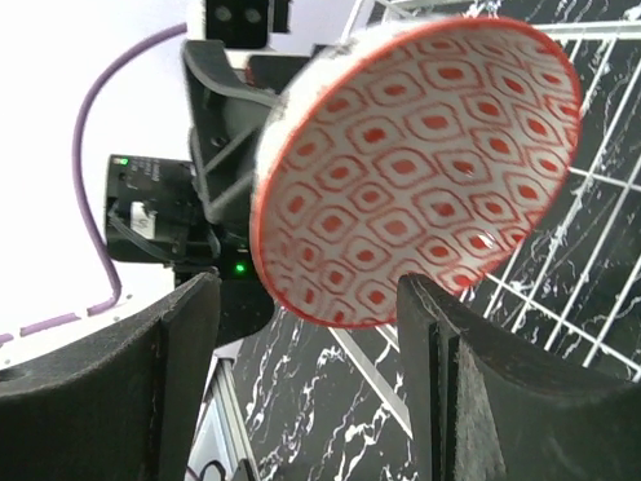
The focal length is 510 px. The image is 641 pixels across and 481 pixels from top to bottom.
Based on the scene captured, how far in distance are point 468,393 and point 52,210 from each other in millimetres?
761

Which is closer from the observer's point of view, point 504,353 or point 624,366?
point 504,353

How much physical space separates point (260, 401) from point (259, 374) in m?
0.043

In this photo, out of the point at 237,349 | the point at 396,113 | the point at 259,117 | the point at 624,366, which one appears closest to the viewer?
the point at 396,113

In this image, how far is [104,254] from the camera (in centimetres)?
35.0

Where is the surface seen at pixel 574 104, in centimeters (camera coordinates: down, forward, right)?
(-4.4, 15.9, 8.2)

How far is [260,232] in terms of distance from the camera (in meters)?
0.145

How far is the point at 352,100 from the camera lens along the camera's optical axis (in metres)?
0.179

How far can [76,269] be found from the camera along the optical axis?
76.8cm

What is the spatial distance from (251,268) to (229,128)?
0.437 ft

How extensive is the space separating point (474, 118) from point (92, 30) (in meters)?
0.614

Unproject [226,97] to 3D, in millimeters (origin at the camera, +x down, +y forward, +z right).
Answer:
(-71, 251, -46)

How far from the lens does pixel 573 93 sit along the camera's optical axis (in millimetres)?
156

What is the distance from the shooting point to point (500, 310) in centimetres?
38.9

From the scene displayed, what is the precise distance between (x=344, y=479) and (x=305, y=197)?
0.419 meters

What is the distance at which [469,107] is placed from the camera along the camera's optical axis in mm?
190

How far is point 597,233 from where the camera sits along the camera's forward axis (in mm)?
331

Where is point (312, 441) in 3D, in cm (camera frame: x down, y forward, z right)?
(23.0, 59.0, -0.9)

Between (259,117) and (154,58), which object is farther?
(154,58)

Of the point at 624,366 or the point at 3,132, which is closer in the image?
the point at 624,366

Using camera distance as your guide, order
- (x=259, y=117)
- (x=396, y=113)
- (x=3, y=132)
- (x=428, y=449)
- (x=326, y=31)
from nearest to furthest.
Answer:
1. (x=428, y=449)
2. (x=396, y=113)
3. (x=259, y=117)
4. (x=3, y=132)
5. (x=326, y=31)

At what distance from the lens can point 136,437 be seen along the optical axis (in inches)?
3.28

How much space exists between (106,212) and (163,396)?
24.9cm
